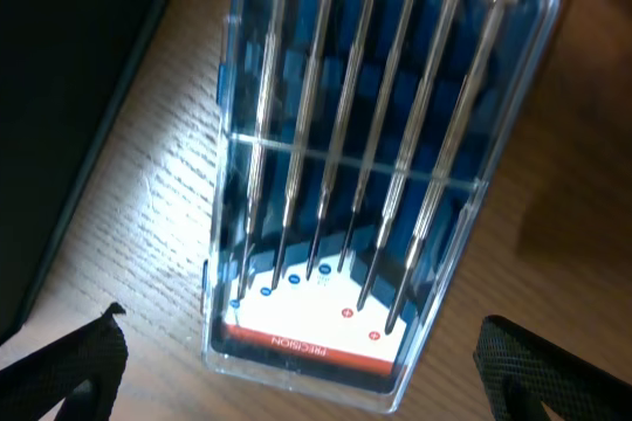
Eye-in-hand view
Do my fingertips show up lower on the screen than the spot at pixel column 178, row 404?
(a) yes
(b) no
b
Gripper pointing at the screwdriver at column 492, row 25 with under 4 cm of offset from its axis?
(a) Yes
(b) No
b
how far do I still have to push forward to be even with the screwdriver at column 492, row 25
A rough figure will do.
3 cm
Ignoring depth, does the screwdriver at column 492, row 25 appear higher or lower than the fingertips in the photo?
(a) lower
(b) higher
b
